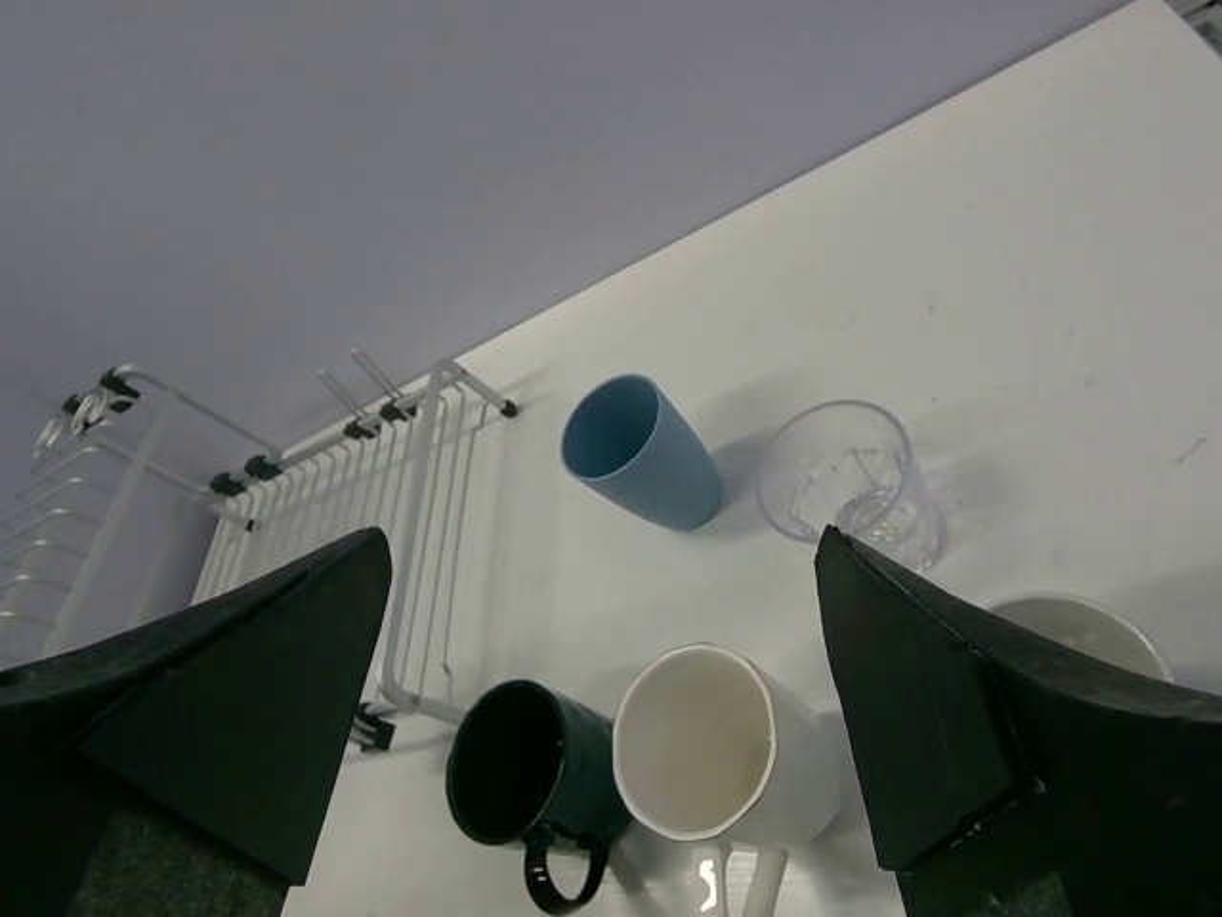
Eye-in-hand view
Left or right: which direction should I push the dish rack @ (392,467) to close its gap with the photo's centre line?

right

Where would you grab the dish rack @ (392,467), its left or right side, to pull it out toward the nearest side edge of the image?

left

